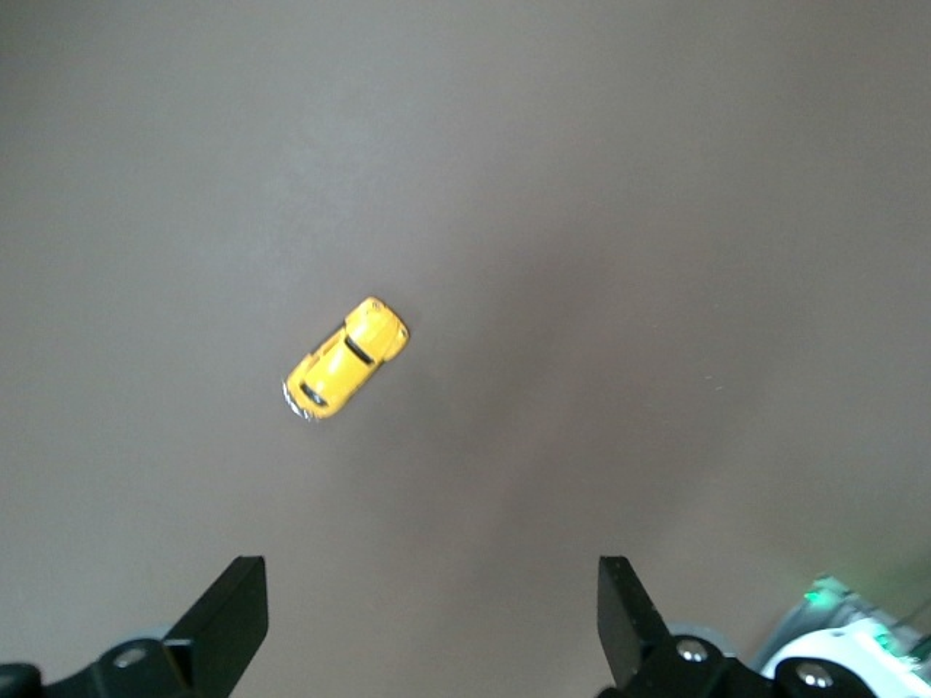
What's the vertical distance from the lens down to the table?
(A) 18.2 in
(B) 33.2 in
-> (A)
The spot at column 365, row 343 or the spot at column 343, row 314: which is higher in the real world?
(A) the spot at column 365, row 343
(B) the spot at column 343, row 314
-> (A)
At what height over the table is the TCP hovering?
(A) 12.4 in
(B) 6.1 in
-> (A)
